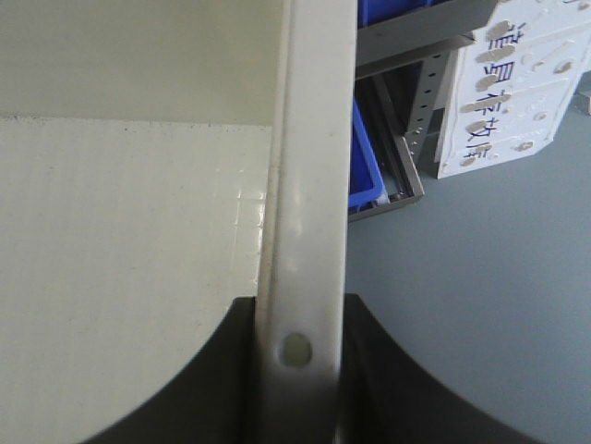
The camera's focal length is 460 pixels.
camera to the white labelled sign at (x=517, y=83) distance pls ~79.9 centimeters
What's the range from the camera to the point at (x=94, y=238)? ~30.8 centimeters
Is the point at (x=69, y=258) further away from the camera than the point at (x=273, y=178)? yes
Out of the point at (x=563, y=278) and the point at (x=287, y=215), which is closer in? the point at (x=287, y=215)
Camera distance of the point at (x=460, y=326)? ~103.7 centimeters
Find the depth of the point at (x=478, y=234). ~111.5 centimeters
